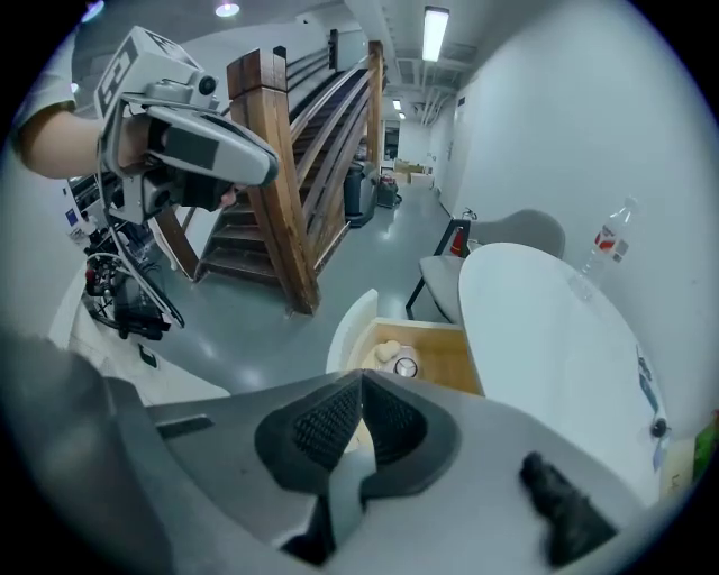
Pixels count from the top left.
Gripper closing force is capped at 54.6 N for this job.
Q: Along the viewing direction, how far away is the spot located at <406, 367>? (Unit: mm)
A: 356
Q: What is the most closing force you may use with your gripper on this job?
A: You may use at most 54.6 N of closing force.
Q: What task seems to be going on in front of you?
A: Someone seems to be using hand-held grippers to handle items at a white table with a drawer.
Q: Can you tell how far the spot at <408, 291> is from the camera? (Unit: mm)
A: 1310
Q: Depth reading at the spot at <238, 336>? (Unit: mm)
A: 980
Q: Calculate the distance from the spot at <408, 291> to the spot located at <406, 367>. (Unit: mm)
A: 998
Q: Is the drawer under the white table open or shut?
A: Open
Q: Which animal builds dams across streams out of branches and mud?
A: Beavers build dams across streams out of branches and mud.
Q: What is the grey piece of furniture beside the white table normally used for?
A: Sitting on
